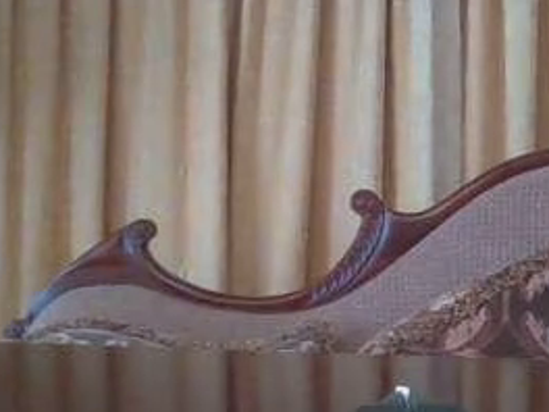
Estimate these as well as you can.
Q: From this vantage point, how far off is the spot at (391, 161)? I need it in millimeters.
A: approx. 2455 millimeters
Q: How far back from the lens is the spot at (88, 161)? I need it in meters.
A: approx. 2.652 meters
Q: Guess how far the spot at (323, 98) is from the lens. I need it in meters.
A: approx. 2.516 meters
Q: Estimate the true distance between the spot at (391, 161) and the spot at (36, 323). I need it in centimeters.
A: approx. 110.2 centimeters
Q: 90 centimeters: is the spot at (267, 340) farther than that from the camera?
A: yes
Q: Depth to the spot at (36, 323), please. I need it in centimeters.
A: approx. 204.5 centimeters
